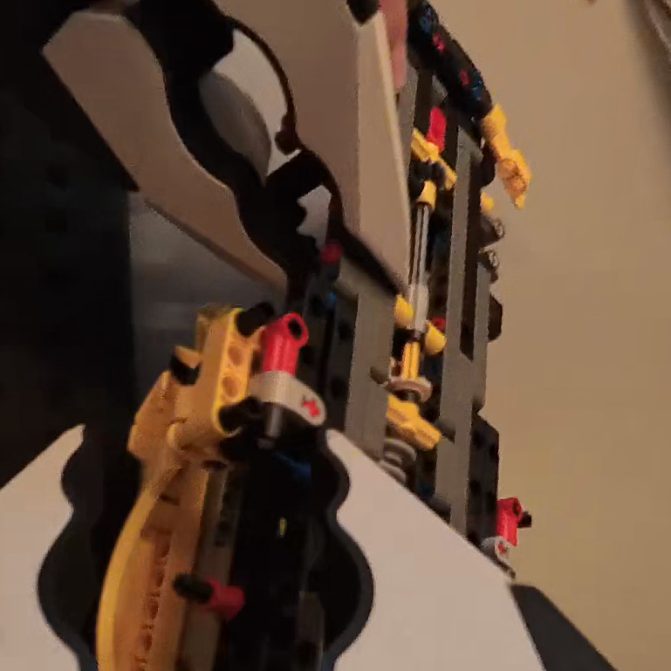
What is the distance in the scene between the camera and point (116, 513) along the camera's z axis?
21.0cm

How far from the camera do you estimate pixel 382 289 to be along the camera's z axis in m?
0.20

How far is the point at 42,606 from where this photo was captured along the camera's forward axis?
78 mm

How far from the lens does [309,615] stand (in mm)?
142

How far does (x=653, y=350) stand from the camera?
32.5 centimetres

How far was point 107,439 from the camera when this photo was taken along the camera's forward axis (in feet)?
0.73

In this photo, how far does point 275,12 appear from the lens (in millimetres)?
171

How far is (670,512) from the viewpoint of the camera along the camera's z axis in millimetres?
287

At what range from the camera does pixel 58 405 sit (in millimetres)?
222
